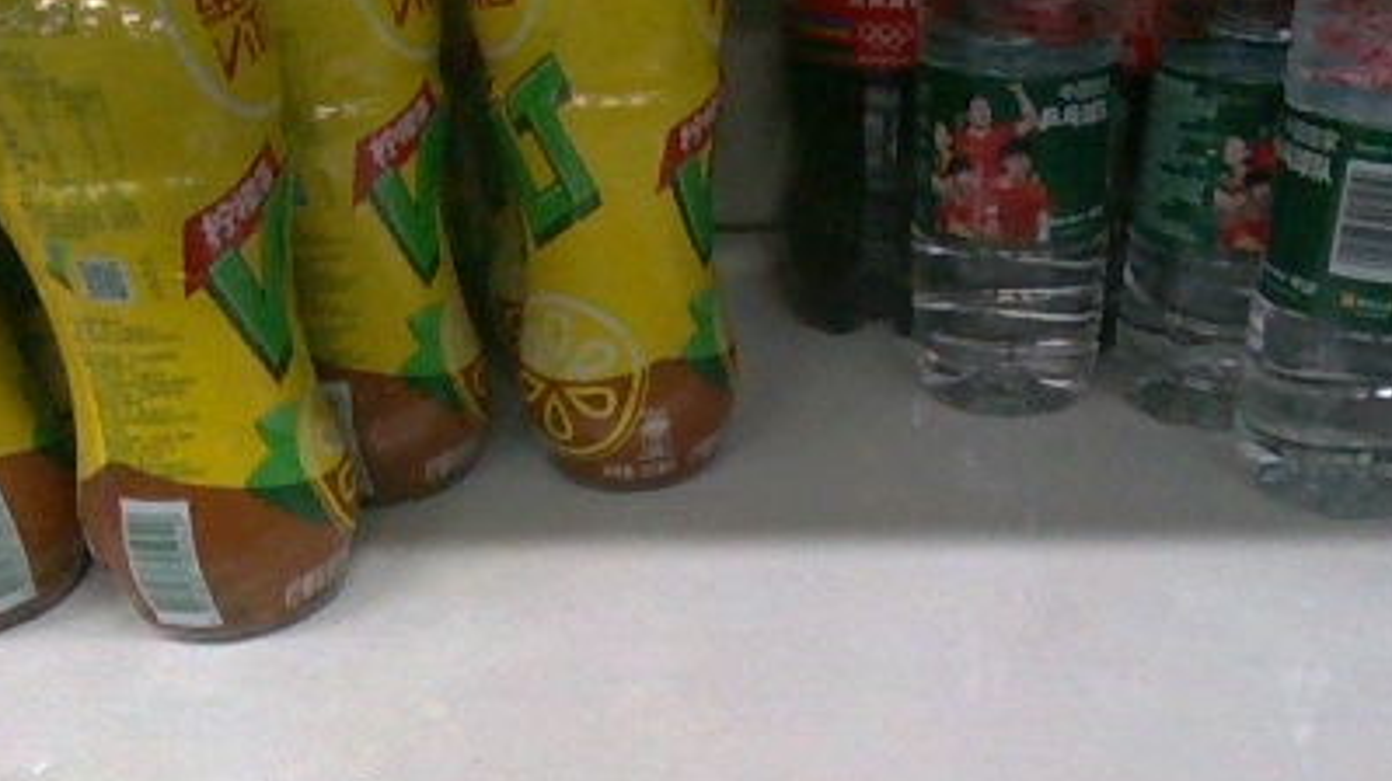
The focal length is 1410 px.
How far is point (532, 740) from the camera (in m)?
0.332
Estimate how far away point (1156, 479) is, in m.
0.444
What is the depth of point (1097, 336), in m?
0.489
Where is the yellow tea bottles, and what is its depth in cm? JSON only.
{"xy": [172, 270], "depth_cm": 30.9}
